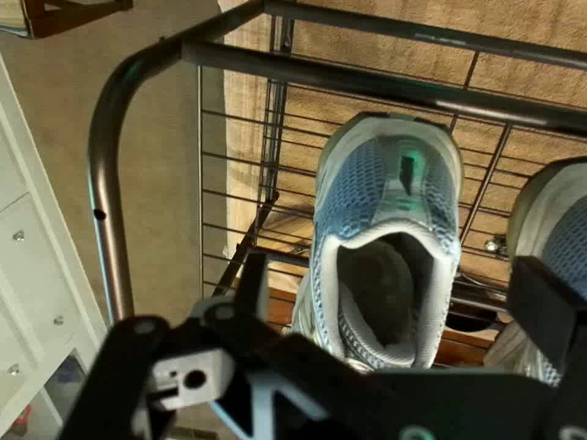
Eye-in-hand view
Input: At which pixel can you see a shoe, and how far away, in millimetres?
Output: [390, 208], 192 mm
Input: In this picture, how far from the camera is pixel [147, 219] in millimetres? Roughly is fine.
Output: ~1812 mm
